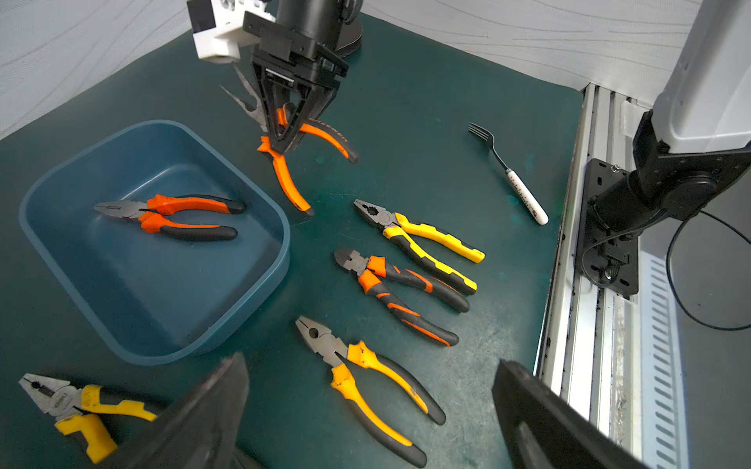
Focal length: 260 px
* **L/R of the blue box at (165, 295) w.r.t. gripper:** Left.
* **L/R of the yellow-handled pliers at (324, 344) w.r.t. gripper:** Left.
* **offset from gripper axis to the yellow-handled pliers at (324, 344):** Left 5 centimetres, then down 13 centimetres.
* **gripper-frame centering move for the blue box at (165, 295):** Left 22 centimetres, then down 10 centimetres.
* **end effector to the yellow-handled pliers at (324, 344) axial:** 12 centimetres.
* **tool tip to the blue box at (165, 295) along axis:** 15 centimetres.
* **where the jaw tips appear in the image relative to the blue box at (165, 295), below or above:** Below.
